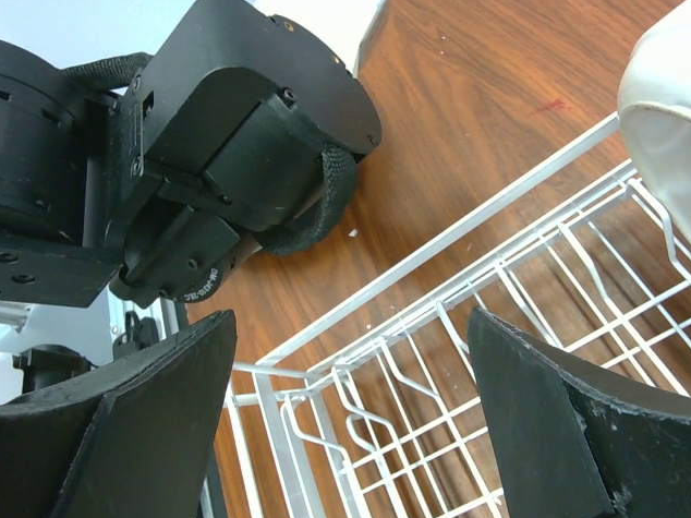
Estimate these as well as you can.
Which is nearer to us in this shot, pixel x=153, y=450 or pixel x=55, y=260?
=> Pixel x=153, y=450.
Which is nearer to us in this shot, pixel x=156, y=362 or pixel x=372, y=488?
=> Pixel x=156, y=362.
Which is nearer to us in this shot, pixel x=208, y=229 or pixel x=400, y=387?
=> Pixel x=208, y=229.
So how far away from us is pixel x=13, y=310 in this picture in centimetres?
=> 65.6 centimeters.
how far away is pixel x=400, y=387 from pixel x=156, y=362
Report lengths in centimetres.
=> 25.5 centimeters.
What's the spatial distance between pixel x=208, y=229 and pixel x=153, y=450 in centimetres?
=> 9.3 centimeters.
